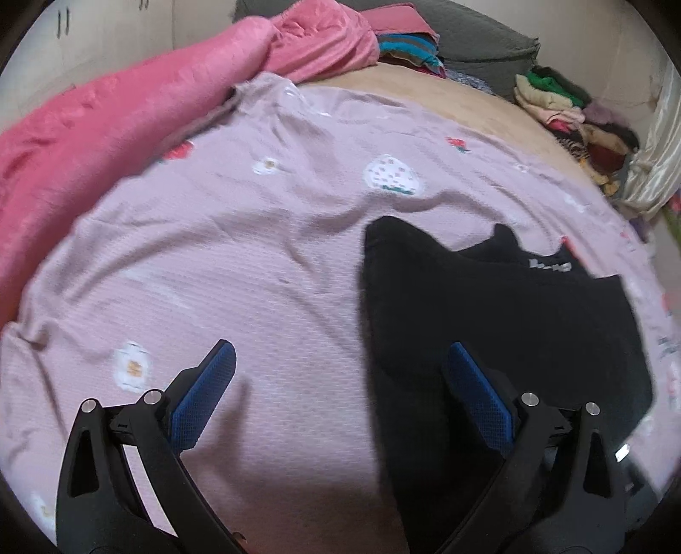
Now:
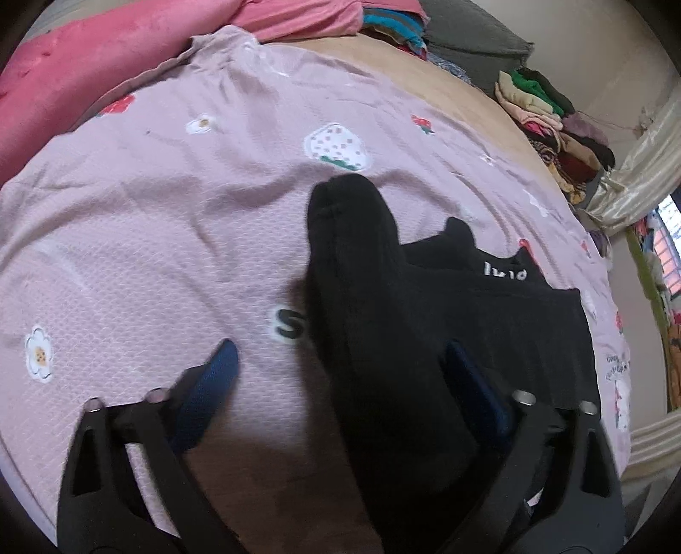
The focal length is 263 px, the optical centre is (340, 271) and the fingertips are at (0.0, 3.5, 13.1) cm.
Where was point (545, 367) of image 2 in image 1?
[595, 351]
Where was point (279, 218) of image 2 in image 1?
[359, 240]
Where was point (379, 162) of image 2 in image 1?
[430, 185]
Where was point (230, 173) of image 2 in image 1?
[308, 205]
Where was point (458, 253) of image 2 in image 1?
[504, 254]
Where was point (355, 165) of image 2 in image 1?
[411, 190]
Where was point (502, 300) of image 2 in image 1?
[547, 289]
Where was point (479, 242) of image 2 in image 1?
[524, 243]
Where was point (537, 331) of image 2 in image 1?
[585, 315]
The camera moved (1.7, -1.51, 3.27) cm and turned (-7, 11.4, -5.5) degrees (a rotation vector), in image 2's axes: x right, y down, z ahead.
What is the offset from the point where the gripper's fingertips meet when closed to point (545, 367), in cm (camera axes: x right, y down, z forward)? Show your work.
In image 1: (595, 351)
Lens distortion: too large to triangulate
Depth by eye ~ 18.1 cm
Right of the camera ~ 19.7 cm
Down from the camera ~ 9.2 cm
From the fingertips = (right, down, depth) - fingertips = (19.7, 9.2, 18.1) - (0.0, 3.5, 13.1) = (19.7, 5.7, 5.0) cm
Between the fingers? no
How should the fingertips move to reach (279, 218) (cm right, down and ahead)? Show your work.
In image 1: (359, 240)
Lens distortion: small
Without the rotation = (359, 240) rotated by (7, -11.4, 5.5) degrees = (311, 206)
Shift in x = 311 - 279 = 32 px
Pixels from centre = 311 - 340 = -29 px
Depth = (focal length * move right - pixels from centre * move ahead) / shift = (263 * 1.7 - (-29) * 3.27) / 32 = (447.1 - (-94.83)) / 32 = 541.93 / 32 = 16.9 cm
Right of the camera = (x - centre x) * depth / focal length = (279 - 340) * 16.9 / 263 = -3.9 cm
Down from the camera = (y - centre y) * depth / focal length = (218 - 271) * 16.9 / 263 = -3.4 cm
From the fingertips = (right, down, depth) - fingertips = (-3.9, -3.4, 16.9) - (0.0, 3.5, 13.1) = (-3.9, -6.9, 3.8) cm
Between the fingers? no
